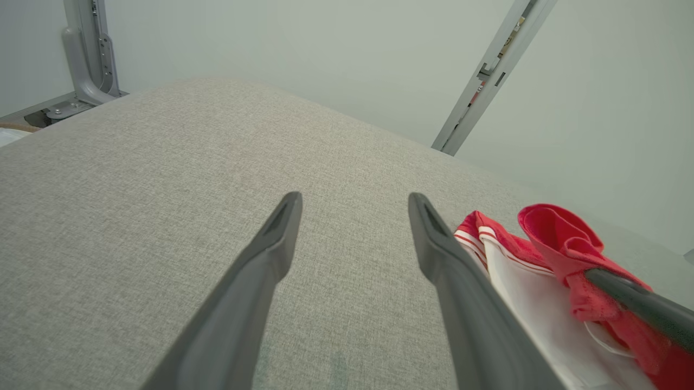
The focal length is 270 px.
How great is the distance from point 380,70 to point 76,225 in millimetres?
648

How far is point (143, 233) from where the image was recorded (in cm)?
17.9

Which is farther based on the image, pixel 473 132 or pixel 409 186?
pixel 473 132

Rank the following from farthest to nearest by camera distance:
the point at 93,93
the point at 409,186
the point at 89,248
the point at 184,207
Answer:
1. the point at 93,93
2. the point at 409,186
3. the point at 184,207
4. the point at 89,248

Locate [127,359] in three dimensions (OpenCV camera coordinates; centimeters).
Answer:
(-11.6, 9.1, 13.1)

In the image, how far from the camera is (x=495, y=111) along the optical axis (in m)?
0.68

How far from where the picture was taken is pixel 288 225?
0.287 feet

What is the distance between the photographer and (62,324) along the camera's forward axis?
13.1 centimetres

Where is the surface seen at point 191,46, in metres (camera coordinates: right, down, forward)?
(-0.421, -0.382, 0.696)

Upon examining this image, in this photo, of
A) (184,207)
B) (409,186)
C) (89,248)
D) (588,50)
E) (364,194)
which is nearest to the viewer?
(89,248)

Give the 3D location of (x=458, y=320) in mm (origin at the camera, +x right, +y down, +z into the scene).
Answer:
(27, 33, 64)

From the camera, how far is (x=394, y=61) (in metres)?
0.65

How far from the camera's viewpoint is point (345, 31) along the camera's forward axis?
62.7 centimetres

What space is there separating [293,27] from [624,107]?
2.787ft

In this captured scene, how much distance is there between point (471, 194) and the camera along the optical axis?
1.159 feet

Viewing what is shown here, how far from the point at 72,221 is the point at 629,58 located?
3.234ft

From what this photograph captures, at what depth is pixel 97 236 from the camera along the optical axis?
0.17 m

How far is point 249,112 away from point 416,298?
29.6 cm

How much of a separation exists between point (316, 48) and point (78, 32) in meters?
0.64

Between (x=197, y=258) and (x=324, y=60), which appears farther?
(x=324, y=60)

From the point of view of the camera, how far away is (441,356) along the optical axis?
17.9 cm

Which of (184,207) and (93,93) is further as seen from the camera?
(93,93)

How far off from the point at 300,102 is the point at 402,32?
354 millimetres
